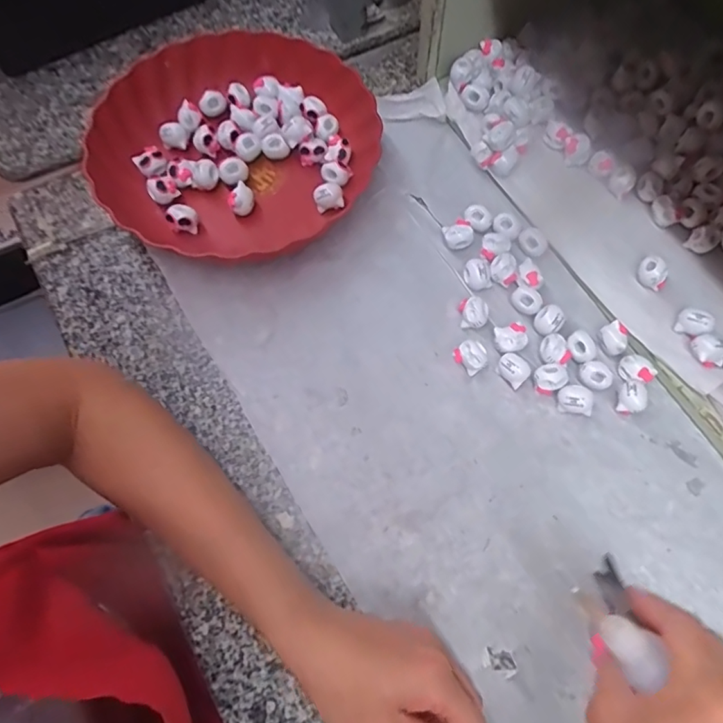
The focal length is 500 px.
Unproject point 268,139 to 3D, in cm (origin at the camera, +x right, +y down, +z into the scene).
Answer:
(-8.7, -20.8, 47.6)

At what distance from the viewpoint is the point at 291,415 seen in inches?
15.40

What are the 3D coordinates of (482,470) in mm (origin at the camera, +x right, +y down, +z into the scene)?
(91, 82, 372)

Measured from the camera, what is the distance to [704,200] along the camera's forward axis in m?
0.422

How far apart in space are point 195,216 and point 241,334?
0.117 m

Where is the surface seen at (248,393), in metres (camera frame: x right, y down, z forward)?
(-0.089, 0.026, 0.403)

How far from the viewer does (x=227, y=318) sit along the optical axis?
1.409ft

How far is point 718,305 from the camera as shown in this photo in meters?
0.398

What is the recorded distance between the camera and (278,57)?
19.60 inches

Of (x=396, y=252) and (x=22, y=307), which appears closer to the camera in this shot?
(x=396, y=252)

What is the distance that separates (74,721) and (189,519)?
4.54 inches

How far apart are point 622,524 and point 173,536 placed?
0.306 meters

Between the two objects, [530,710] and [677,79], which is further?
[677,79]

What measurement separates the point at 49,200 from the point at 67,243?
0.198 ft

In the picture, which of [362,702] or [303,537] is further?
[303,537]

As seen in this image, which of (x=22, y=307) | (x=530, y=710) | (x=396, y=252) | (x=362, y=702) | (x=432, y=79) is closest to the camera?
(x=362, y=702)

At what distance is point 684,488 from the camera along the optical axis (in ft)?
1.195

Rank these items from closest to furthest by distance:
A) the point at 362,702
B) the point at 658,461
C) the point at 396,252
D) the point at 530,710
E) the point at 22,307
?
1. the point at 362,702
2. the point at 530,710
3. the point at 658,461
4. the point at 396,252
5. the point at 22,307

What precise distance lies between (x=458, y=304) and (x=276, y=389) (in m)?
0.166

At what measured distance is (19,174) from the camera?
0.498 metres

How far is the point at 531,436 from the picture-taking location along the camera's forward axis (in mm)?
383

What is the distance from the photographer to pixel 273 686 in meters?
0.329

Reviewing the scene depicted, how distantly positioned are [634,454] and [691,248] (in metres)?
0.189
